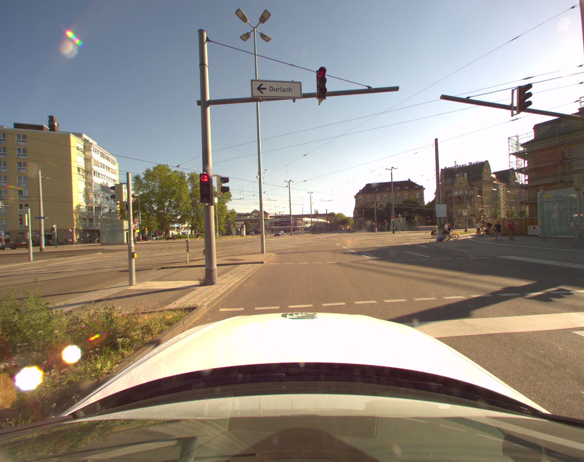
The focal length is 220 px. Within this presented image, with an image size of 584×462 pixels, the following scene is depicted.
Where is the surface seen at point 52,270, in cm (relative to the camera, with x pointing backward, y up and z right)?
(-1072, -196, -1194)

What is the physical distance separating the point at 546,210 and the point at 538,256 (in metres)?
13.7

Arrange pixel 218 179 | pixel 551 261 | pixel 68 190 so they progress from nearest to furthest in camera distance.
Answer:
1. pixel 218 179
2. pixel 551 261
3. pixel 68 190

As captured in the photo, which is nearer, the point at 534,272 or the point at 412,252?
the point at 534,272

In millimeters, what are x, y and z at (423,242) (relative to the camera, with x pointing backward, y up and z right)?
(-22311, -1279, 13017)

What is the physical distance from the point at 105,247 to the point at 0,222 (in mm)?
32640

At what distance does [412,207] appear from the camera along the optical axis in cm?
7508

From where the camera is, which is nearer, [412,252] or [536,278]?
[536,278]

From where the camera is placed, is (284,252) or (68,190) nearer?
(284,252)

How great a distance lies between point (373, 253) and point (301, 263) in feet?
19.7

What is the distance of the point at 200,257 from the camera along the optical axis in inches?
539

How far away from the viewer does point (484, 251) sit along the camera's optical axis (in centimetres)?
1374

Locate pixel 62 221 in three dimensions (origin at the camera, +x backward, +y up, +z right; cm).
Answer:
(-4469, 157, -4780)

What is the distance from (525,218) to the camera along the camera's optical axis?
24.2m

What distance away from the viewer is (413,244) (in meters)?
20.2

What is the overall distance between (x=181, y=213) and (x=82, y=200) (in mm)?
19598

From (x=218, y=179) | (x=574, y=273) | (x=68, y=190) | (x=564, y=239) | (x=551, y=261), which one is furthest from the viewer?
(x=68, y=190)

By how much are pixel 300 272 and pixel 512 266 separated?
8503 mm

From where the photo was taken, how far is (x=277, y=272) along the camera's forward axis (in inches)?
315

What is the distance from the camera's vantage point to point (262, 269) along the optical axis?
8.66m

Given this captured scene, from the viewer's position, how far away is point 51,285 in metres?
7.18

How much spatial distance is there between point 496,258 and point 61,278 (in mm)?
19247

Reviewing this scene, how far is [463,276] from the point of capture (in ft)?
23.2
